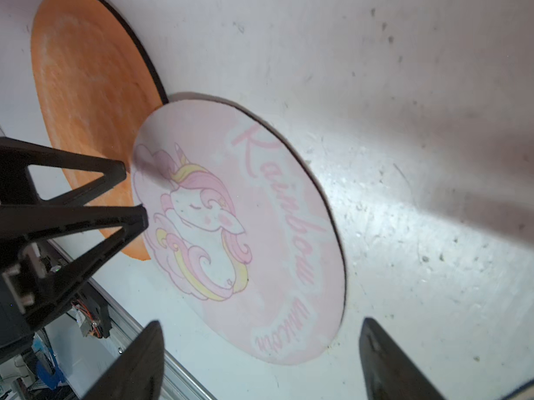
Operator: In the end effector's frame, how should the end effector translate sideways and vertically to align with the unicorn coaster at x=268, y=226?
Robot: left 1 millimeter and down 20 millimeters
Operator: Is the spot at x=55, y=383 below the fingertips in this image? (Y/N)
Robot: Y
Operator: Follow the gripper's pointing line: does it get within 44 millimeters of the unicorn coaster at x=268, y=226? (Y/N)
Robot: Y
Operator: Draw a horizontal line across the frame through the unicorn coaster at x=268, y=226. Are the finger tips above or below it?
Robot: below
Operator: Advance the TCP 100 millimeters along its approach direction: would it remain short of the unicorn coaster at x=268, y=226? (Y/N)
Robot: N
